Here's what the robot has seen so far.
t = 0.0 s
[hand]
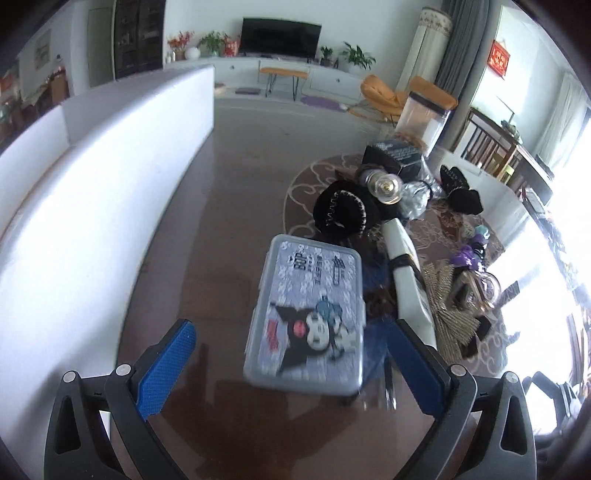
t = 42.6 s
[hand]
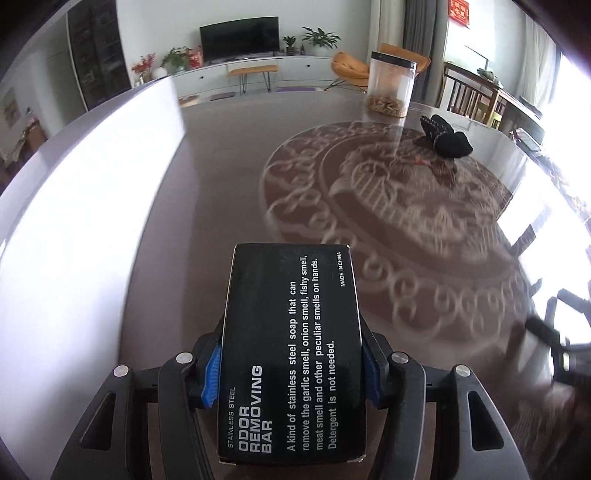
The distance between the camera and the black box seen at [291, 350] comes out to 9 centimeters.
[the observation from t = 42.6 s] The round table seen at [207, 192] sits 21 centimeters from the camera.
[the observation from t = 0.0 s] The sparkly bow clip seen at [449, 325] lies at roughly 14 centimeters from the camera.
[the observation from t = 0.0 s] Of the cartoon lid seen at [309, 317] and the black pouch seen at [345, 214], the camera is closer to the cartoon lid.
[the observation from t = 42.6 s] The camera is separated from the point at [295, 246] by 12 centimeters.
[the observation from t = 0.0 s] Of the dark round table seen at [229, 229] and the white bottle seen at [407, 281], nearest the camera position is the white bottle.
